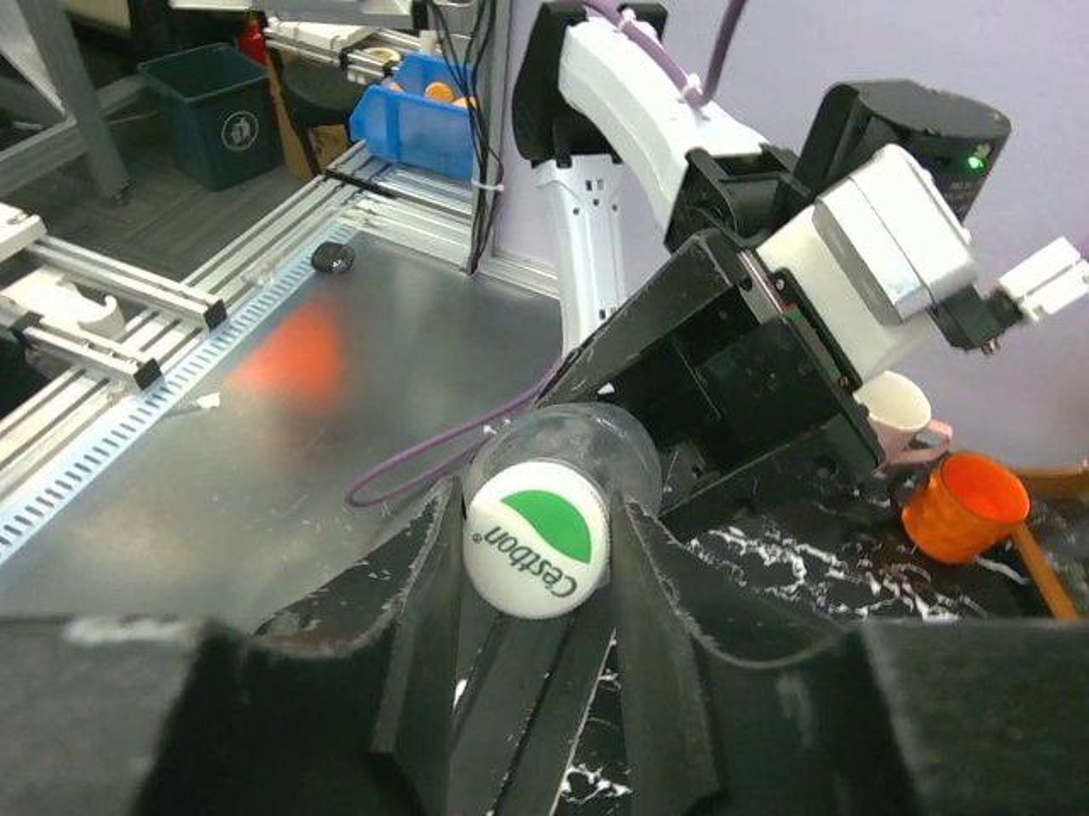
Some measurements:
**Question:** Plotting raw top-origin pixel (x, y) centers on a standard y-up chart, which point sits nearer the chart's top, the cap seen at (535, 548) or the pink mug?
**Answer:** the cap

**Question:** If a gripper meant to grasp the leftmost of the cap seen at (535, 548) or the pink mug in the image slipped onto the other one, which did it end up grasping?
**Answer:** the pink mug

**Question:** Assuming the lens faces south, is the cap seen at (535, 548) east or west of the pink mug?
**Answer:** east

